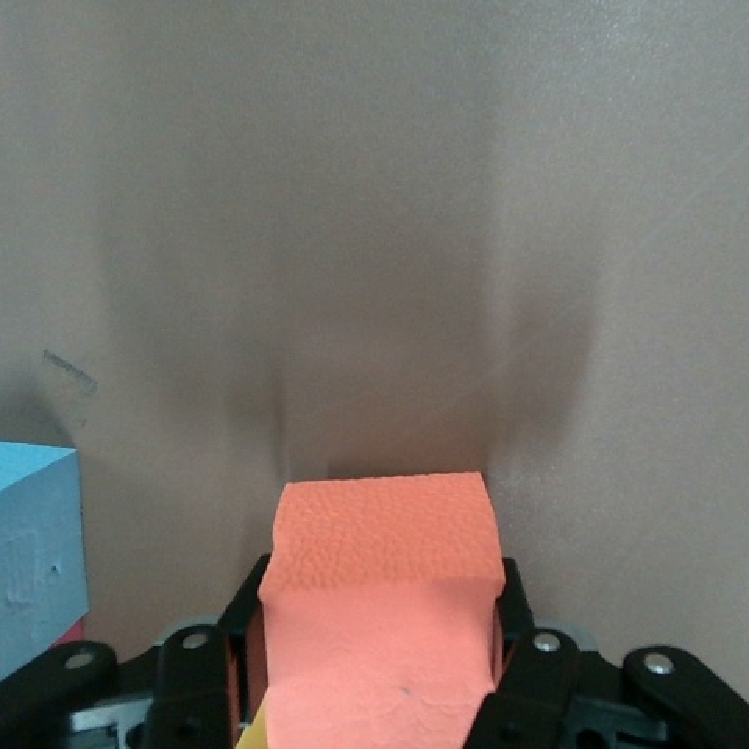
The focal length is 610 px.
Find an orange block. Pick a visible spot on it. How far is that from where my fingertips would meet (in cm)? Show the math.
Where the fingertips would meet: at (386, 609), depth: about 16.4 cm
Orange block: at (383, 584), depth: about 13.2 cm
Forward = object depth - fingertip depth = 13.2 - 16.4 = -3.2 cm
Right of the fingertips: about 0.1 cm
Down from the fingertips: about -1.8 cm
Distance = sqrt(forward^2 + right^2 + down^2) = sqrt((-3.2)^2 + 0.1^2 + (-1.8)^2) = 3.7 cm
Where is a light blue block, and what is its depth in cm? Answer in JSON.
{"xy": [2, 529], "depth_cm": 16.9}
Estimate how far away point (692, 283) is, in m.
0.170
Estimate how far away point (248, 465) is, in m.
0.194
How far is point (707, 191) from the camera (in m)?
0.164
